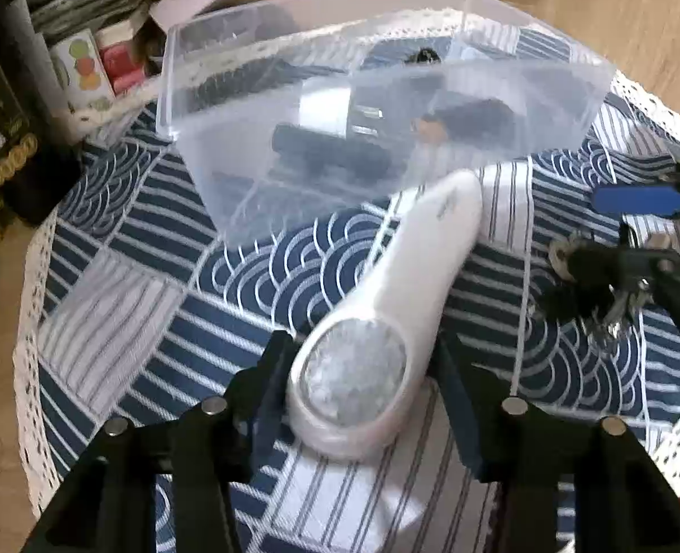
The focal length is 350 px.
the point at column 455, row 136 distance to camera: 149 mm.
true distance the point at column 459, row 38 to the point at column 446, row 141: 203 mm.
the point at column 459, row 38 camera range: 258 mm.
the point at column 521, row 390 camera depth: 118 mm.
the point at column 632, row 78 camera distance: 253 mm.
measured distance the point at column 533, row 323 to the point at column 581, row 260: 36 mm.
